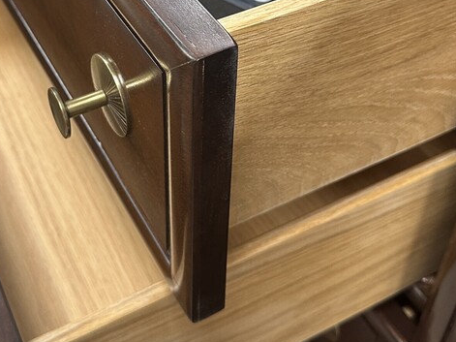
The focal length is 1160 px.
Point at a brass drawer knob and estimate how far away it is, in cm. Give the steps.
Location: (97, 99)
Endpoints: (54, 119), (126, 83)
Apparent span = √((126 - 54)² + (119 - 83)²) = 80 px
True span ≈ 4.4 cm
Depth = focal length · true span / apparent span = 1160 · 4.4 / 80 = 63.8 cm
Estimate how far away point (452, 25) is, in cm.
64.2
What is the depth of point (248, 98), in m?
0.603
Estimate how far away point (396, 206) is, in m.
0.728
